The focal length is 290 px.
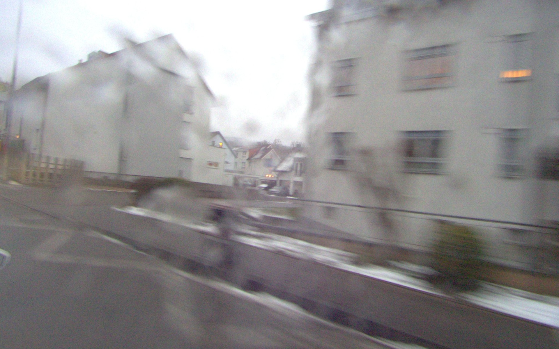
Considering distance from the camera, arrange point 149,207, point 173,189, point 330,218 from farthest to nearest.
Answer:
point 330,218 > point 149,207 > point 173,189

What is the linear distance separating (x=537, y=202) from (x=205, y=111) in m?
21.8

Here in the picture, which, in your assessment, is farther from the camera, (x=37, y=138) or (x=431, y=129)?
(x=37, y=138)

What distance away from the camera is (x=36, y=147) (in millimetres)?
17539

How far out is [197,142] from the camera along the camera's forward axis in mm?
23660

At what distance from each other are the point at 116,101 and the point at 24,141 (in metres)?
7.46

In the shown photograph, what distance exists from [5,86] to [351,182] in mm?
14367

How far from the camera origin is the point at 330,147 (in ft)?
37.2

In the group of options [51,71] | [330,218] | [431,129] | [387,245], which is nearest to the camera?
[387,245]

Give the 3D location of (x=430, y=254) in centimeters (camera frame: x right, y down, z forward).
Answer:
(263, 121, 506)

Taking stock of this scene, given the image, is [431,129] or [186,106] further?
[186,106]

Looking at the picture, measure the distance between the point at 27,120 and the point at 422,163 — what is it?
82.5 feet

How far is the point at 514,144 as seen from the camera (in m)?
8.59

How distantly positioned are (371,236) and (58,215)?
9.37 meters

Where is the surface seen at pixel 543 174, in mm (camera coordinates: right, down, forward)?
(4184, -113, 4575)

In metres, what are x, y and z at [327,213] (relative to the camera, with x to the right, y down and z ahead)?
(1.84, 1.20, 11.39)

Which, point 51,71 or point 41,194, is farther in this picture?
point 51,71

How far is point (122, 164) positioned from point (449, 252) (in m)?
19.7

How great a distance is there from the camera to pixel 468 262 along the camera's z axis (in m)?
4.50

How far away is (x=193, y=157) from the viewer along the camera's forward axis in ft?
77.1

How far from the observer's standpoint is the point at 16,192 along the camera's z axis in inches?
382

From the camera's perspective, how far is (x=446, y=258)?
4786 millimetres

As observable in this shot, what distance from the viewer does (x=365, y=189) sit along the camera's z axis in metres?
5.51
